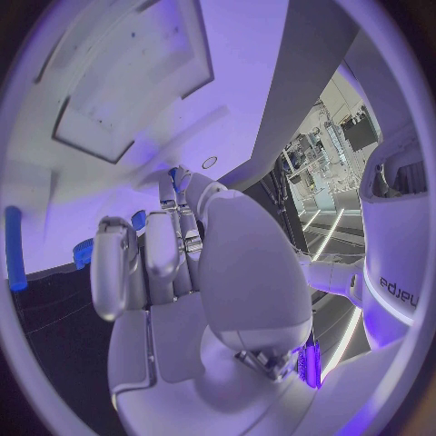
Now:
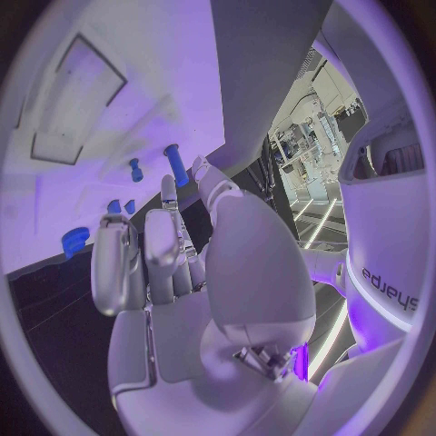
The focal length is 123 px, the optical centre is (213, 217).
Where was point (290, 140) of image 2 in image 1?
[297, 150]
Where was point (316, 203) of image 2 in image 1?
[324, 213]
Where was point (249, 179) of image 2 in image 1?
[261, 191]
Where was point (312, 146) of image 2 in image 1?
[319, 156]
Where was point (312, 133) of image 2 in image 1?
[319, 142]
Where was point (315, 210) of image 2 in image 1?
[323, 220]
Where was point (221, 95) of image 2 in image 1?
[263, 112]
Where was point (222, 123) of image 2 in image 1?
[255, 139]
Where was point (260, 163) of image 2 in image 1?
[272, 174]
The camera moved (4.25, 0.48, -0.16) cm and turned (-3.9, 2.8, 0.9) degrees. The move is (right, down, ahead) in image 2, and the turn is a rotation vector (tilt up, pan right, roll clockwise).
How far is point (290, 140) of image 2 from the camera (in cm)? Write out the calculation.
In image 1: (297, 150)
Lens distortion: too large to triangulate
Estimated depth ≈ 249.8 cm
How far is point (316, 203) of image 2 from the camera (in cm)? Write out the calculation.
In image 1: (324, 213)
Lens distortion: too large to triangulate
Estimated depth ≈ 341.3 cm
